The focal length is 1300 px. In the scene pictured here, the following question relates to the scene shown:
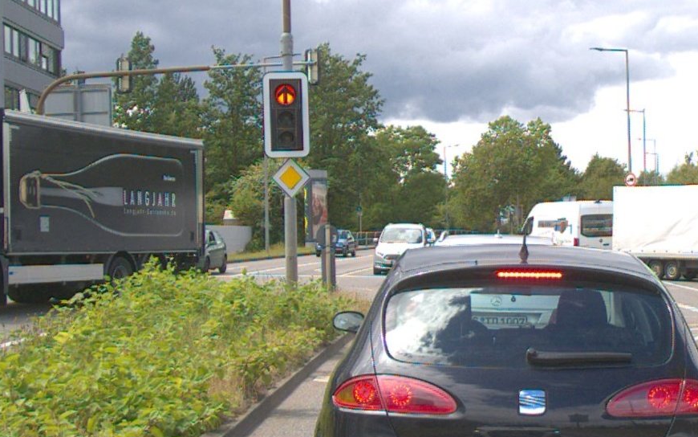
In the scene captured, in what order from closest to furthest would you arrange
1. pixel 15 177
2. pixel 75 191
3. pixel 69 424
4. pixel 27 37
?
1. pixel 69 424
2. pixel 15 177
3. pixel 75 191
4. pixel 27 37

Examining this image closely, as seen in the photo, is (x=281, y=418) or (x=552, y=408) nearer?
(x=552, y=408)

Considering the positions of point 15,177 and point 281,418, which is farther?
point 15,177

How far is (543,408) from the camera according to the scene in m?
4.70

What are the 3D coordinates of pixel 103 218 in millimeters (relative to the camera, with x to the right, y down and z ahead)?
(-4843, -1, 26330)

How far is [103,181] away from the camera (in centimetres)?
2637

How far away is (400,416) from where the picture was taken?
4.90m

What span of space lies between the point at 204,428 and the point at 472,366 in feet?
11.2

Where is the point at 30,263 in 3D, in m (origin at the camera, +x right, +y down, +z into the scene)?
(-5.79, 0.78, 24.41)

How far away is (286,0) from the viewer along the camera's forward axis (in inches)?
739

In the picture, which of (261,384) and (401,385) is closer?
(401,385)

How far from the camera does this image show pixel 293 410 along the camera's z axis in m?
11.2

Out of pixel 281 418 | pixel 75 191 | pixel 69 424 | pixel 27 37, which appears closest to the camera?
pixel 69 424

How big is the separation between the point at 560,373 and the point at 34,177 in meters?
20.9

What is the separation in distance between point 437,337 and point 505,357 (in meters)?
0.43

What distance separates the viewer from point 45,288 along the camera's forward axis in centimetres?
2766

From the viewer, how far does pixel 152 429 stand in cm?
707

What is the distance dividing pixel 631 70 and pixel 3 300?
4721 centimetres

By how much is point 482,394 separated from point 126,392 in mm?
3788

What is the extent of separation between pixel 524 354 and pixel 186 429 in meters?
3.08

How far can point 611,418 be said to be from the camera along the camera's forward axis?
4.64m

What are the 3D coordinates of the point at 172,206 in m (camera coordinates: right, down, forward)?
(-3.81, -0.26, 28.82)

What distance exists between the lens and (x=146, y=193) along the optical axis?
27869 mm
